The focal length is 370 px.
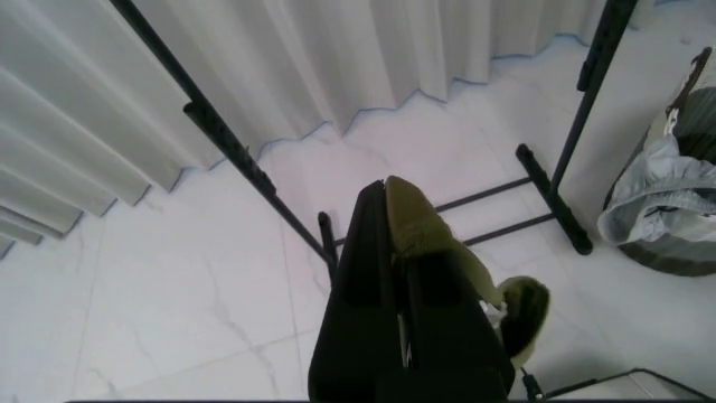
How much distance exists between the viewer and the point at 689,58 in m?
1.268

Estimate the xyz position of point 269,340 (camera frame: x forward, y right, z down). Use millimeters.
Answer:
(1120, -274, 430)

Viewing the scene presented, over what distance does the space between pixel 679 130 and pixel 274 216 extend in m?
1.246

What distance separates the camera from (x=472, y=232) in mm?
1138

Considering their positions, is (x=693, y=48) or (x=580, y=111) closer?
(x=580, y=111)

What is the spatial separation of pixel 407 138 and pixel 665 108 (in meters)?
0.807

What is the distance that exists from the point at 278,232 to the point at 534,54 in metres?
1.203

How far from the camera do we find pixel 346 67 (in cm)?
130.8

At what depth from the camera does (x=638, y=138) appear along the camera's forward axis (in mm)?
1163

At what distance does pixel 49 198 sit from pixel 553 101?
2.016 m

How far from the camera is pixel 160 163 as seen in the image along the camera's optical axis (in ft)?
4.794

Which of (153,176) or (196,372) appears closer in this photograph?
(196,372)

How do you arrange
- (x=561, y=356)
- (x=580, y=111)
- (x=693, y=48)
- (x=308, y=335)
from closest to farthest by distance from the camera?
1. (x=580, y=111)
2. (x=561, y=356)
3. (x=308, y=335)
4. (x=693, y=48)

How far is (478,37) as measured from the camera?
4.146 ft

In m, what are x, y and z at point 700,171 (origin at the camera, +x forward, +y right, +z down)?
(0.592, 0.568, -0.052)

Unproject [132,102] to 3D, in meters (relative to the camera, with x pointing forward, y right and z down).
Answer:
(1.188, -0.747, -0.335)

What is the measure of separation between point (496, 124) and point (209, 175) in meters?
1.180

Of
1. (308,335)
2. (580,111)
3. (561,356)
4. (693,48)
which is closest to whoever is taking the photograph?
(580,111)

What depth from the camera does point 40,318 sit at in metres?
1.377

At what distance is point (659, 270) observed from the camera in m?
0.937

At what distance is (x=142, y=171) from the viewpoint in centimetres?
140.4

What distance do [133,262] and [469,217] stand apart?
1281mm

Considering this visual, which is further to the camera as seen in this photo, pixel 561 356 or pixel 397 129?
pixel 397 129
